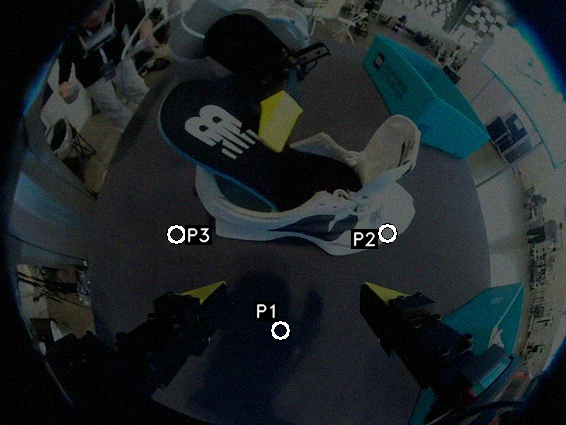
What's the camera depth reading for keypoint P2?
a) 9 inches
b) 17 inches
a) 9 inches
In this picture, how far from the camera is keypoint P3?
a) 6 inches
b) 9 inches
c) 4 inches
b) 9 inches
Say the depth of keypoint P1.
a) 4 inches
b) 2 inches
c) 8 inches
c) 8 inches
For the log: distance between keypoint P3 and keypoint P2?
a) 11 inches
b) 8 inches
a) 11 inches
